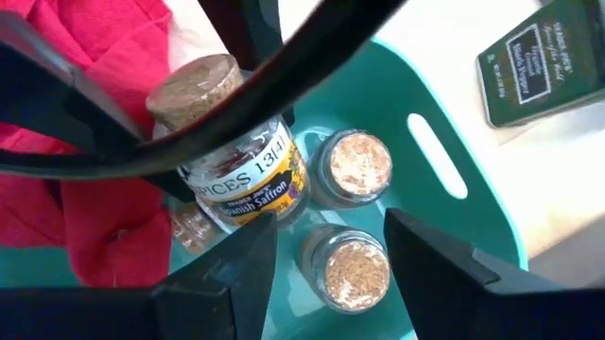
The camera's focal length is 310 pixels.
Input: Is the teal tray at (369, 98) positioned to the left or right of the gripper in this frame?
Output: right
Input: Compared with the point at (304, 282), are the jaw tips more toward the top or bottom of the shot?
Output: top
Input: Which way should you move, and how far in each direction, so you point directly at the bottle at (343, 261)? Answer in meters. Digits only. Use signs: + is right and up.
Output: [0.009, -0.032]
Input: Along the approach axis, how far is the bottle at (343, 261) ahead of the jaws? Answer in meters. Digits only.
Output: 0.020
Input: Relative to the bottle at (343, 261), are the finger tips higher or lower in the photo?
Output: higher
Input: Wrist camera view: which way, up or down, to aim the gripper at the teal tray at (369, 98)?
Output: up
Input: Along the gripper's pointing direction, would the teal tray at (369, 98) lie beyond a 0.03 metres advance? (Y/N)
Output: Y
